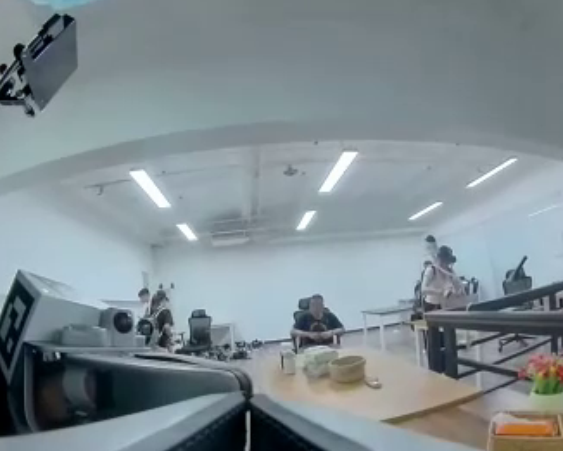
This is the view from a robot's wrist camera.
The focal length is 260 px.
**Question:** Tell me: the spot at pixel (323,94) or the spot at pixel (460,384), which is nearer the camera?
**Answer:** the spot at pixel (460,384)

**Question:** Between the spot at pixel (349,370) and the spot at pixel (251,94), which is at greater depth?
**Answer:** the spot at pixel (251,94)

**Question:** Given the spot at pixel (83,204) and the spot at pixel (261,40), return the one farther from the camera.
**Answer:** the spot at pixel (83,204)

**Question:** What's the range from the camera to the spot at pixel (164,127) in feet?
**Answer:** 4.6 feet

